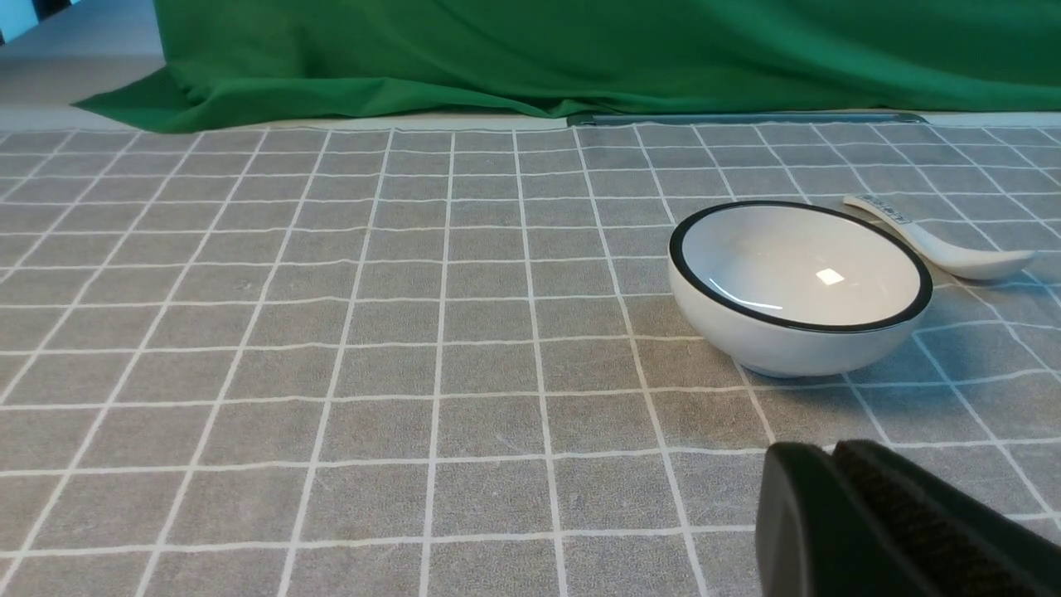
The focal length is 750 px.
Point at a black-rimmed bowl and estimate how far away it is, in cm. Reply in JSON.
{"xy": [801, 286], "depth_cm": 37.1}
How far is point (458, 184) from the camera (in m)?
0.519
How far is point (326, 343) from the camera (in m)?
0.372
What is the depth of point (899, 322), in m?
0.306
